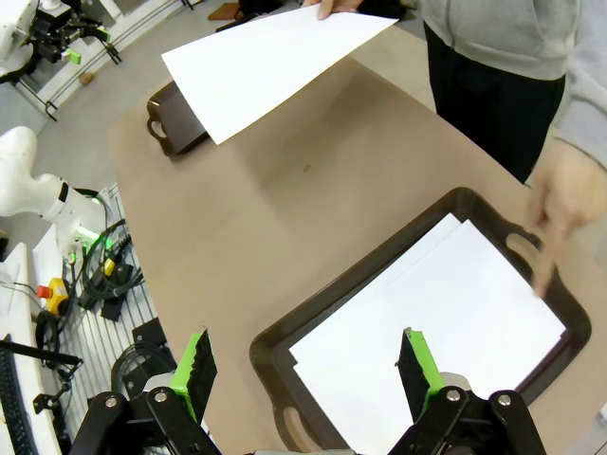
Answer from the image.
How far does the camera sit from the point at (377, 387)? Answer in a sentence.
I'd say 39.9 cm.
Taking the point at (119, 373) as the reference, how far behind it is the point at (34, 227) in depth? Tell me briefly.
About 175.4 cm.
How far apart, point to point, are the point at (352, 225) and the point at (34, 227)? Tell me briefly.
Around 318.6 cm.
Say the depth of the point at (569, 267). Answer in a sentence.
Its depth is about 37.8 cm.
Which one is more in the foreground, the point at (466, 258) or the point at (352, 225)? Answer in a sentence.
The point at (466, 258) is nearer the lens.
